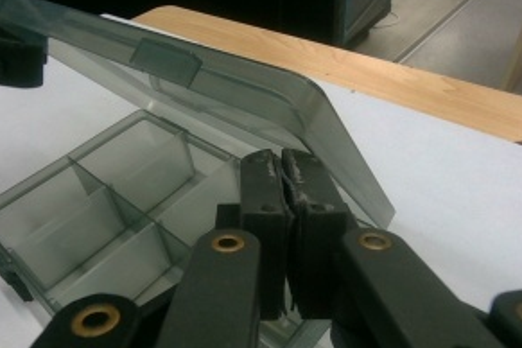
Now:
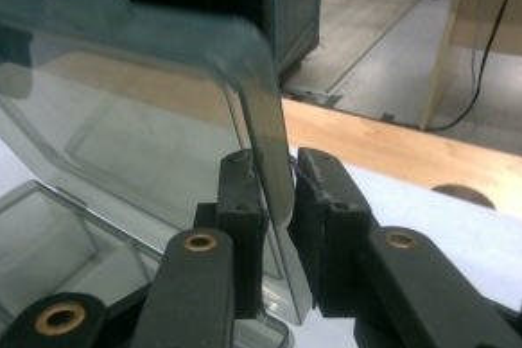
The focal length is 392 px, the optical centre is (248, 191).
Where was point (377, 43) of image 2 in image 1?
[454, 13]
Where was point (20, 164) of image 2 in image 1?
[123, 100]
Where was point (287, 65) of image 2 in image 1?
[355, 33]
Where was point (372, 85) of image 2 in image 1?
[444, 57]
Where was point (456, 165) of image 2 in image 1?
out of view
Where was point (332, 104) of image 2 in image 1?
hidden
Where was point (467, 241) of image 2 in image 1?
out of view
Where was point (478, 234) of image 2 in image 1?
out of view
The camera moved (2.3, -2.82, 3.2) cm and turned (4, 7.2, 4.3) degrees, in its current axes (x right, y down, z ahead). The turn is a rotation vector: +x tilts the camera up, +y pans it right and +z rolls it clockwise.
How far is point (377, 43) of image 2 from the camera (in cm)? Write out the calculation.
Match in image 1: (454, 13)
Lens distortion: small
With the camera's turn undone = (454, 13) rotated by (-4, -7.2, -4.3) degrees = (378, 41)
Parallax in y = 41 - 43 = -2 px, too small to triangulate
Depth ≈ 221.1 cm
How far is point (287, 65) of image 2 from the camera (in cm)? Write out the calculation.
Match in image 1: (355, 33)
Lens distortion: small
With the camera's turn undone = (355, 33) rotated by (-4, -7.2, -4.3) degrees = (291, 62)
Parallax in x = 291 - 287 = 4 px, too small to triangulate
Depth ≈ 196.8 cm
